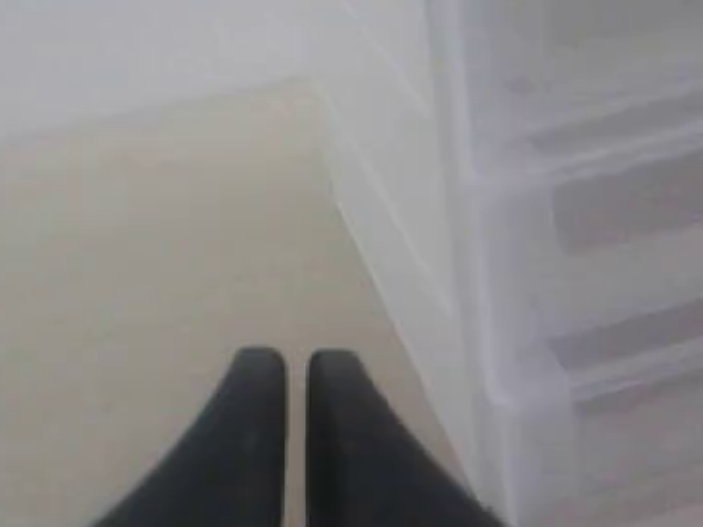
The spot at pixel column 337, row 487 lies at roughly 8.5 cm from the camera.
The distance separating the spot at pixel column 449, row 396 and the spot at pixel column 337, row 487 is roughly 28.3 cm.
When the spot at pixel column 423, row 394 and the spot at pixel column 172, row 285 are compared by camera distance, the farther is the spot at pixel column 172, row 285.
